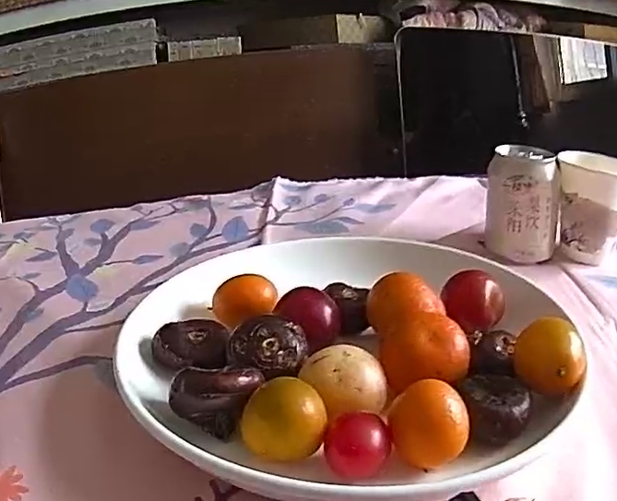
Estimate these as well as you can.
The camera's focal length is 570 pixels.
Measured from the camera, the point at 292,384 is 0.23 m away.
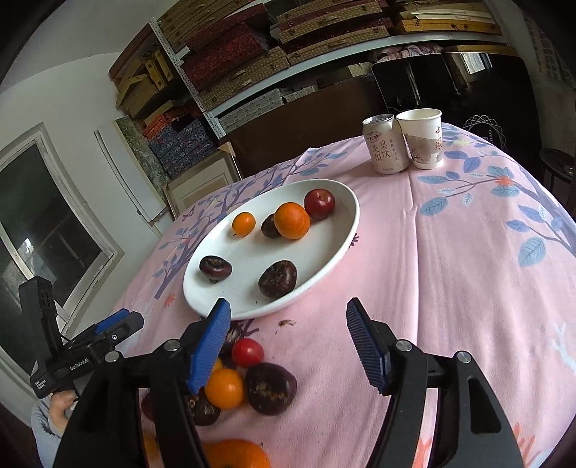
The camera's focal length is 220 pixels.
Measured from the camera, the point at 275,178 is 0.50 m away.
